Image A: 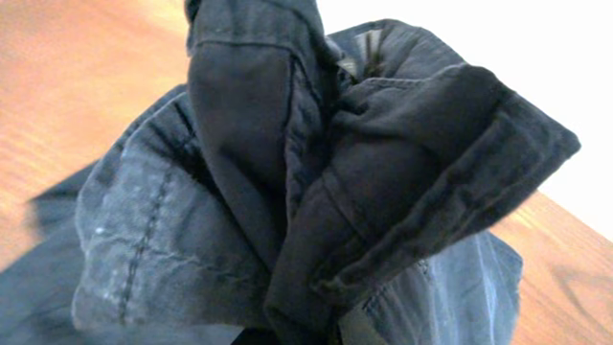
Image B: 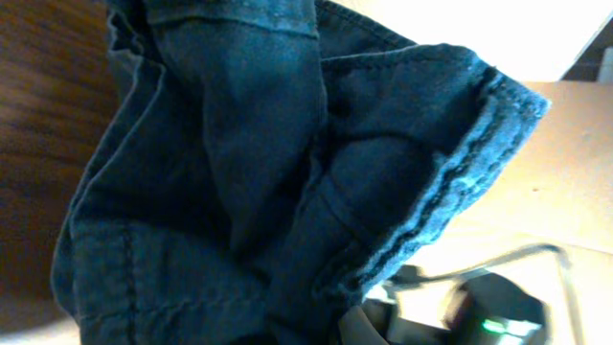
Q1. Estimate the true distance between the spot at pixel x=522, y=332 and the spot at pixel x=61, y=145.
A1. About 35.2 cm

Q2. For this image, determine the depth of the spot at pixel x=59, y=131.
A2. About 18.6 cm

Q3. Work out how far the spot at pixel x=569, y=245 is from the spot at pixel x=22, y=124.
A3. About 107.5 cm

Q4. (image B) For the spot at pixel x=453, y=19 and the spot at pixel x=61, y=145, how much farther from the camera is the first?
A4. About 38.4 cm

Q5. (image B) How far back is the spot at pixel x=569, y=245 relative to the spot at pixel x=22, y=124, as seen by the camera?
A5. About 63.4 cm

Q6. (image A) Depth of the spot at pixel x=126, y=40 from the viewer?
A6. About 33.2 cm

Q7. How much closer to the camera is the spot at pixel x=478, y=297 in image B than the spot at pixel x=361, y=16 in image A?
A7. 10.3 cm

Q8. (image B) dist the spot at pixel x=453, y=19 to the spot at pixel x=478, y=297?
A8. About 51.7 cm

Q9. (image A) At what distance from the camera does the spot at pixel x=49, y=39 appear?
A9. About 30.8 cm

